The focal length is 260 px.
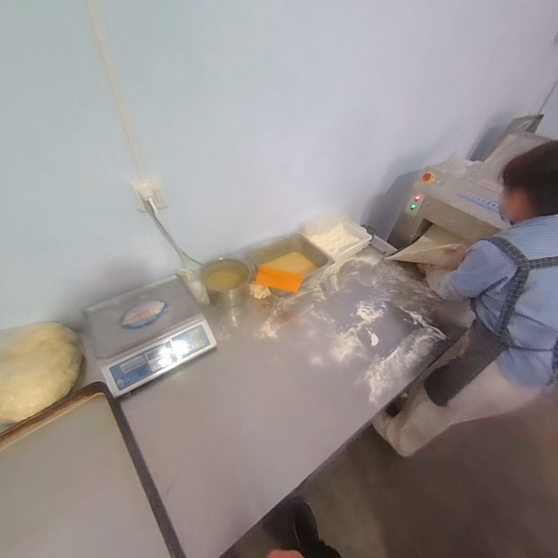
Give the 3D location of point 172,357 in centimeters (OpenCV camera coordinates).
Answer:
(-35.2, 25.8, 85.7)

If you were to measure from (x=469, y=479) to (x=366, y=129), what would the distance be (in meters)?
1.99

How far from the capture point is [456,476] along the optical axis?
1348 mm

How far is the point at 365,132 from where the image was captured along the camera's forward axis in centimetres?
157.1

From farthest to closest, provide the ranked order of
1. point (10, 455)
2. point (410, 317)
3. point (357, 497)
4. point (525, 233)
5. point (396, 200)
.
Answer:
point (396, 200), point (357, 497), point (410, 317), point (525, 233), point (10, 455)

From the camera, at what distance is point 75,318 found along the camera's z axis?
0.82 m

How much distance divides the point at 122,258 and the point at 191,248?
23.9cm

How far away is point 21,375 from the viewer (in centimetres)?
65.4

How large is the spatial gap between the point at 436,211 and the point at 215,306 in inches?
48.01

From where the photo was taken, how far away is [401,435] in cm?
137.3

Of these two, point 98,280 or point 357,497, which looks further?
point 357,497

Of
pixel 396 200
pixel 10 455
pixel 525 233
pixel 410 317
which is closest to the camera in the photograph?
pixel 10 455

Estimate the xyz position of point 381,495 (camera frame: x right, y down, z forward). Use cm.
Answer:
(53.2, 113.1, 135.8)

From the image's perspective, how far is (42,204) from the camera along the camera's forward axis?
0.64 m

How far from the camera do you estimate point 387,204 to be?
179.8 cm

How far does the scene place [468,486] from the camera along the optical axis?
52.28 inches

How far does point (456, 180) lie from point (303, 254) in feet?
2.66

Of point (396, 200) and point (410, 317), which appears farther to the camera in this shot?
point (396, 200)

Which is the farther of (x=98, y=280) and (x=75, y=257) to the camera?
(x=98, y=280)

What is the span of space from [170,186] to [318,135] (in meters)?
0.97

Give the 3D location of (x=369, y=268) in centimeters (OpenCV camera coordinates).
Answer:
(45.2, -5.0, 129.7)

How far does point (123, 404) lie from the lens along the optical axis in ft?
2.59

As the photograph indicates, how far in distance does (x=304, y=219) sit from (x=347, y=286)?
39.7 cm
